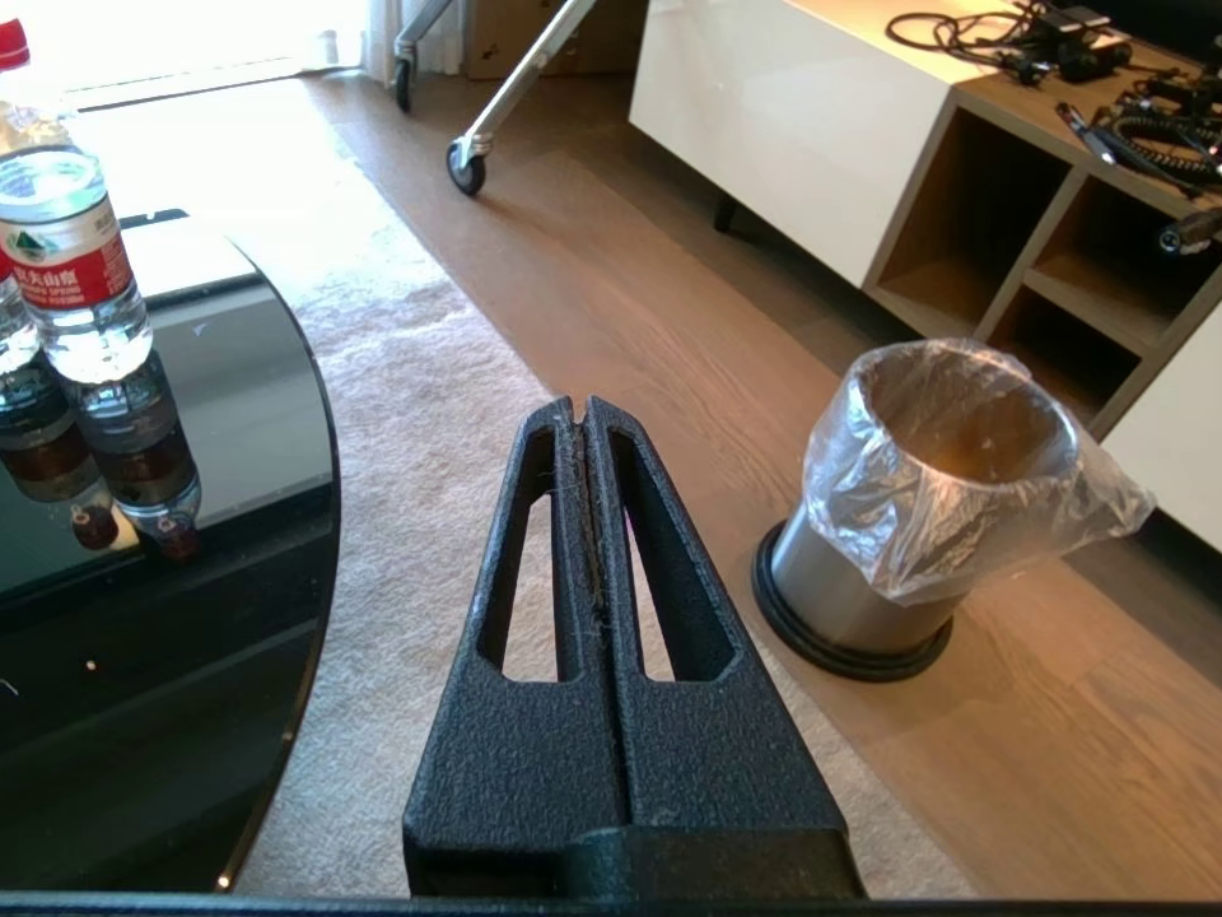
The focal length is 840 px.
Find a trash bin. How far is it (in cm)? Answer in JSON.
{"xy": [933, 510], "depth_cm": 68.9}
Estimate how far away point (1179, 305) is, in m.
0.943
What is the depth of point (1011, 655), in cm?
94.4
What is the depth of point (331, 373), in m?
1.199
